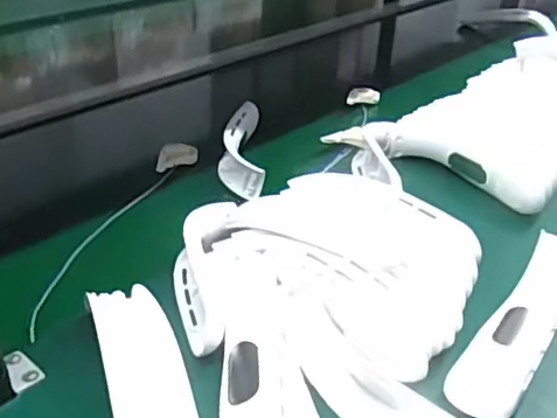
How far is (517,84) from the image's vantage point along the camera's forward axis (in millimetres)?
968

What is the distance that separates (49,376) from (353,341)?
0.755 ft

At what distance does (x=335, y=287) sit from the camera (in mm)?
520

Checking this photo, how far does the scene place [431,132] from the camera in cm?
81.7

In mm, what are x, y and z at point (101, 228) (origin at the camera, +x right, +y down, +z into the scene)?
(-185, 20, 674)

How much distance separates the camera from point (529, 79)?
3.212ft

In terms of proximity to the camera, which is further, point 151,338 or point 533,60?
point 533,60

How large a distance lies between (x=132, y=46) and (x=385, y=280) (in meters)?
1.890

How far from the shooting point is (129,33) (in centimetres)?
217.7

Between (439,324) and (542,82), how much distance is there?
0.604 meters

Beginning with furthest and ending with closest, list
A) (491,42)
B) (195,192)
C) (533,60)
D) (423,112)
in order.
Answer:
1. (491,42)
2. (533,60)
3. (423,112)
4. (195,192)

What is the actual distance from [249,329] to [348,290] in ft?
0.283

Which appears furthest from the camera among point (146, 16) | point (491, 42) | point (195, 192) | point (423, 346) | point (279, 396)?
point (146, 16)

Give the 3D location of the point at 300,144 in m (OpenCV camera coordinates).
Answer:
(0.029, -0.087, 0.872)

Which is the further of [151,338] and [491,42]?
[491,42]

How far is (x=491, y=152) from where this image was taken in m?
0.785

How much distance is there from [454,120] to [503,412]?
1.549ft

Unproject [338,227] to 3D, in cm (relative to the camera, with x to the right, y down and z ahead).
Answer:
(5.4, 1.7, 59.4)

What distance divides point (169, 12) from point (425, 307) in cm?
197.5

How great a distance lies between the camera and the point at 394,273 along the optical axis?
1.753 feet

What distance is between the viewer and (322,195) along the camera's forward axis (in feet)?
2.142

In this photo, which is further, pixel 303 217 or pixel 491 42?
pixel 491 42

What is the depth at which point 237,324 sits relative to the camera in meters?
0.501
